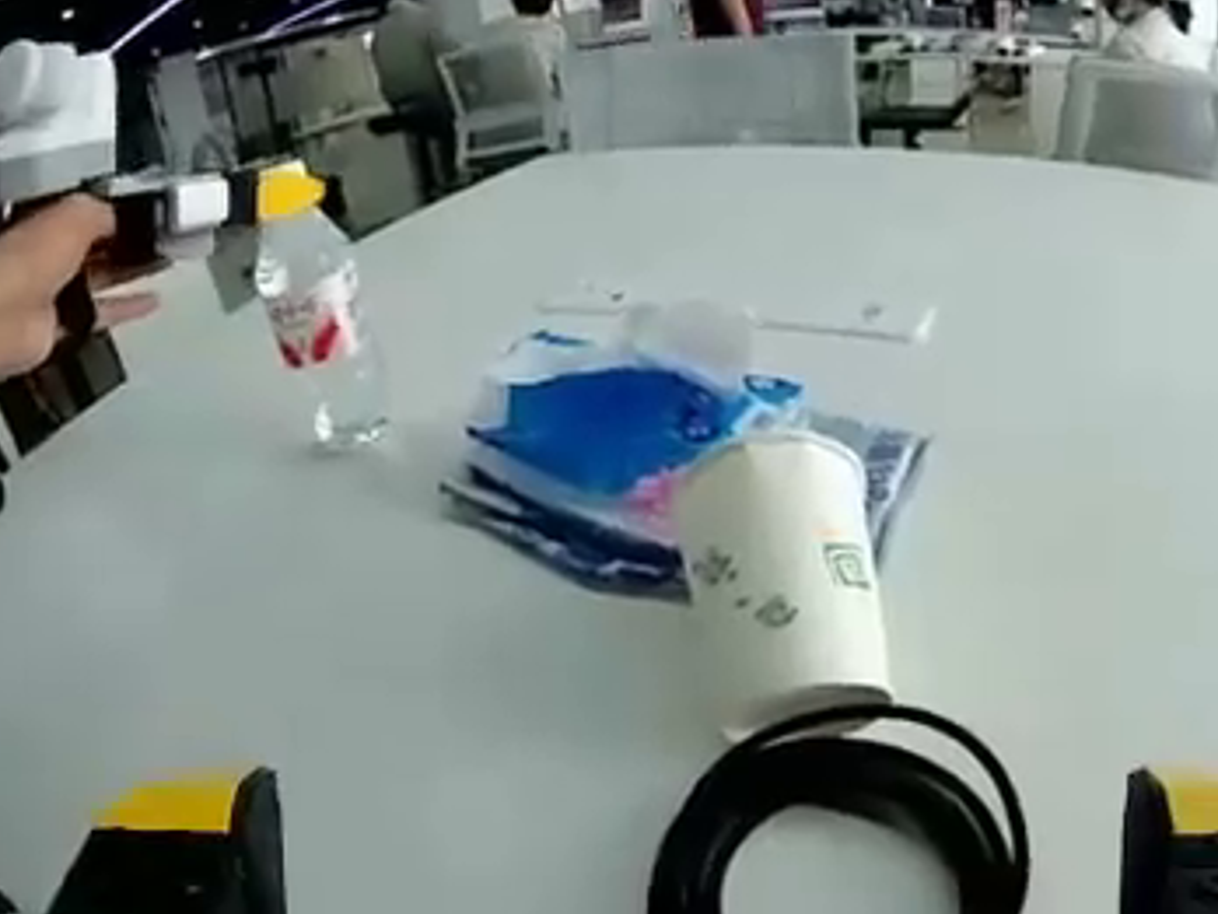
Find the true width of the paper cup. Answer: It measures about 2.2 inches.
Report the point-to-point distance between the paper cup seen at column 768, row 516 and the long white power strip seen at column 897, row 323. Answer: approx 12.1 inches
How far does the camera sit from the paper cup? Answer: Depth: 8.7 inches.
